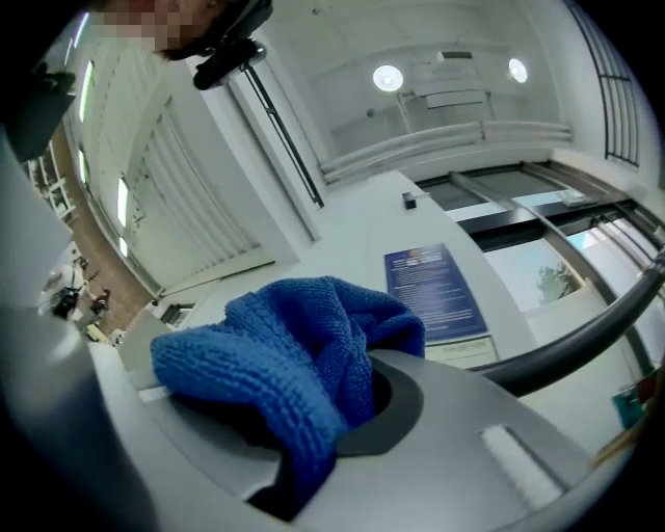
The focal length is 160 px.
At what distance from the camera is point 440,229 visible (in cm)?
73.7

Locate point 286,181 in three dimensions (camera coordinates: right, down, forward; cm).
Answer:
(-34.7, -60.9, 107.7)

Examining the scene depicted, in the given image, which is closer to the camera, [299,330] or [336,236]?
[299,330]

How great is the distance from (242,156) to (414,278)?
1164 millimetres

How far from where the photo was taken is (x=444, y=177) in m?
2.191

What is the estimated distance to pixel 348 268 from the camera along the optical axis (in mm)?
826

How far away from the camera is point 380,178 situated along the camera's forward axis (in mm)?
2210

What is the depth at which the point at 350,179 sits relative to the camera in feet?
9.077

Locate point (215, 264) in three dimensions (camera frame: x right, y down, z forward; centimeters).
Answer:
(-162.5, 2.5, 189.3)

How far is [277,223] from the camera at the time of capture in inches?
40.19

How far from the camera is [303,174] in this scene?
190.9cm

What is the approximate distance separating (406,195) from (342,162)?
207.9 cm

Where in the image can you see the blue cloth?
(280,358)

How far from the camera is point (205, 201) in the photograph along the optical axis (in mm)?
1257

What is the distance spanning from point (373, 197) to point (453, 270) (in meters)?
1.271

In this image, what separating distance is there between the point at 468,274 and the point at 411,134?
9.074ft

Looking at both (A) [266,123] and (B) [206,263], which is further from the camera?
(B) [206,263]

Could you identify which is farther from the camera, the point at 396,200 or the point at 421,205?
the point at 396,200
